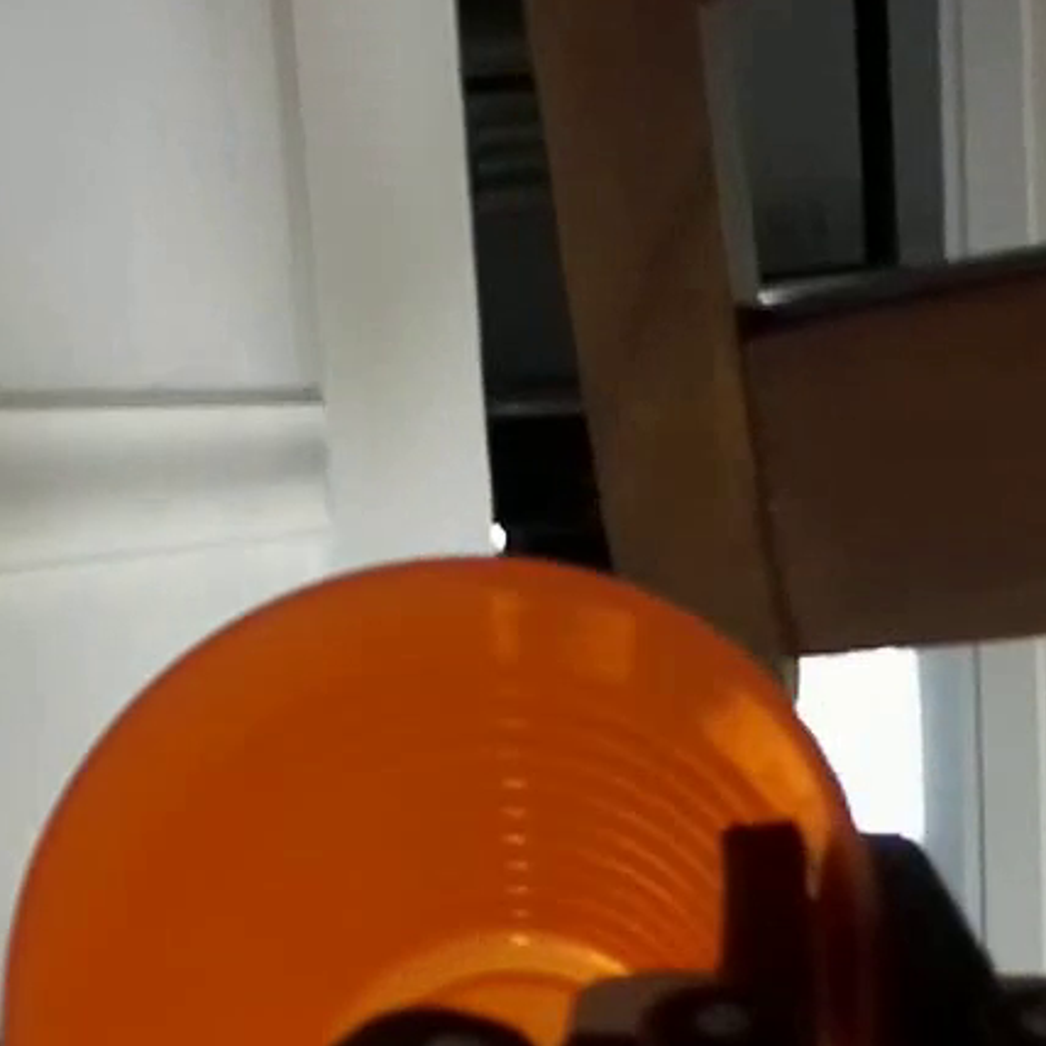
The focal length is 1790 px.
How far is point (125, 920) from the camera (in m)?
0.180
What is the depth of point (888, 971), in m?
0.143
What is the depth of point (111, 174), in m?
0.587
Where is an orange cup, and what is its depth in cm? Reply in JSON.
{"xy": [397, 807], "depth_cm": 19.1}
